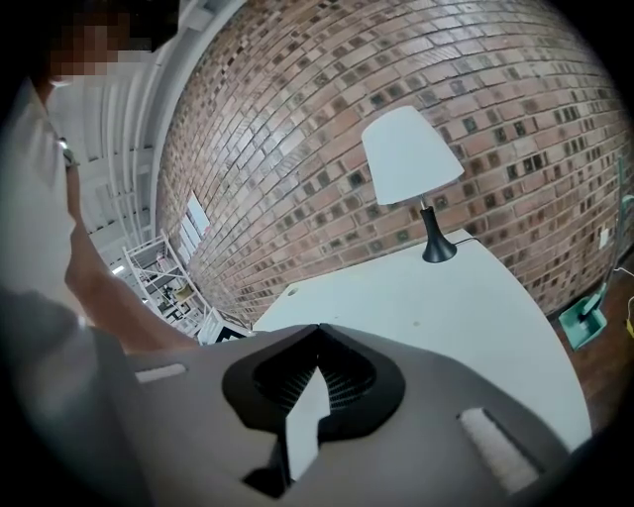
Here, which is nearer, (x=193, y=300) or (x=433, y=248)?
(x=433, y=248)

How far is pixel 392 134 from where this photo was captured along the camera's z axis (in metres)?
0.228

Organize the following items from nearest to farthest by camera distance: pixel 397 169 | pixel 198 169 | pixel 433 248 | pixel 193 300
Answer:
pixel 397 169 < pixel 433 248 < pixel 198 169 < pixel 193 300

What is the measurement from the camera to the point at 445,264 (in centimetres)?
30.3

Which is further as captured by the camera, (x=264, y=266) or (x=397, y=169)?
(x=264, y=266)

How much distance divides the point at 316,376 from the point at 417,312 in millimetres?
229

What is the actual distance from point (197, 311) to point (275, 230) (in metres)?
2.320

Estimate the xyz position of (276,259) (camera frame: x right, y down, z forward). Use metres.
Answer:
(-0.218, 0.046, 0.781)

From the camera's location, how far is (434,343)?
0.579ft

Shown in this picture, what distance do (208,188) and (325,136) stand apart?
31.45 inches

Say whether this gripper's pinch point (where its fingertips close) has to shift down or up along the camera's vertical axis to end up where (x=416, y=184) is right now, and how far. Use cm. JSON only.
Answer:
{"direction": "up", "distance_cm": 17.6}

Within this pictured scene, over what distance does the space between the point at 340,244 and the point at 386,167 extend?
35.4 cm

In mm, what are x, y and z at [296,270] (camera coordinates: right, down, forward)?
(-108, 100, 756)

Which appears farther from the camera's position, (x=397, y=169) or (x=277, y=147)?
(x=277, y=147)

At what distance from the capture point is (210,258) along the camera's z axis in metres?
1.153

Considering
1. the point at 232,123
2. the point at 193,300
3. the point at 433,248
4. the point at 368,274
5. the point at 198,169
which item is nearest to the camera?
the point at 433,248

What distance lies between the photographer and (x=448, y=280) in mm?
260

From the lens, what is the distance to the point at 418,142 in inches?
8.21

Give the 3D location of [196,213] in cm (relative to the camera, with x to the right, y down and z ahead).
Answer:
(-94.0, -29.4, 95.8)

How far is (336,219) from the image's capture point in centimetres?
55.0

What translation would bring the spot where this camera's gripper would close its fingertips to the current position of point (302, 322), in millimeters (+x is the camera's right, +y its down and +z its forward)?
(-39, 164, 324)

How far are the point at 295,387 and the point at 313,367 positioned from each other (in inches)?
0.92

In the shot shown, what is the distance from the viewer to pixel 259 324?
0.561m

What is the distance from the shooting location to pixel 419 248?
0.437 meters

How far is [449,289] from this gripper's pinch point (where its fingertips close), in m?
0.305

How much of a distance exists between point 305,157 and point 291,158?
2.35 inches

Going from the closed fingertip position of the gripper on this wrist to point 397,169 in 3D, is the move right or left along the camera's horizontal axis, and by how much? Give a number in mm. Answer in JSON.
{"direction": "right", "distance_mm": 164}
